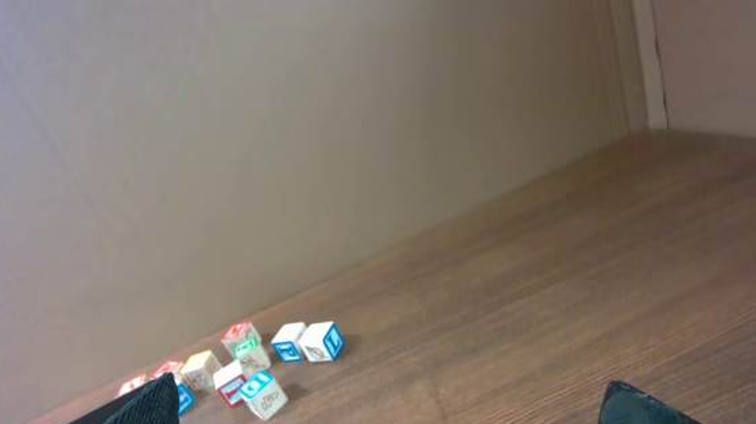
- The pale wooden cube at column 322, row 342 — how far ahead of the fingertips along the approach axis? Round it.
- ~29 cm
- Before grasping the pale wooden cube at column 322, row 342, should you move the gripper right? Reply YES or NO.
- NO
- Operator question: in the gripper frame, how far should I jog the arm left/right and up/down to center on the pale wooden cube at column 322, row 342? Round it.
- 7 cm to the left / 21 cm down
